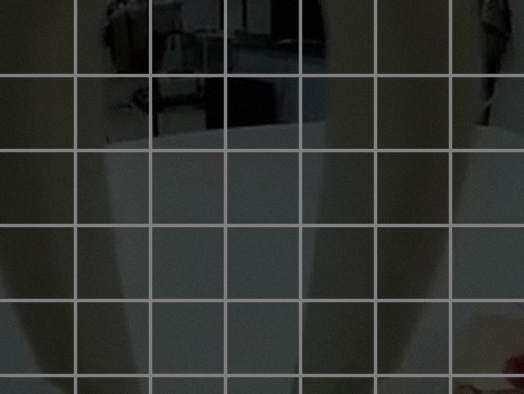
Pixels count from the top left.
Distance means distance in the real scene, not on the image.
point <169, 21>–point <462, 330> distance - 4.57 meters
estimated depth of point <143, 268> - 0.27 meters
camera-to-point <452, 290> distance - 0.27 meters
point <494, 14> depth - 1.99 meters
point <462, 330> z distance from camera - 0.23 meters
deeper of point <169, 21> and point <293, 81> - Point <169, 21>
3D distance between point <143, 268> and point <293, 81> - 2.18 meters
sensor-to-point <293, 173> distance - 0.45 meters
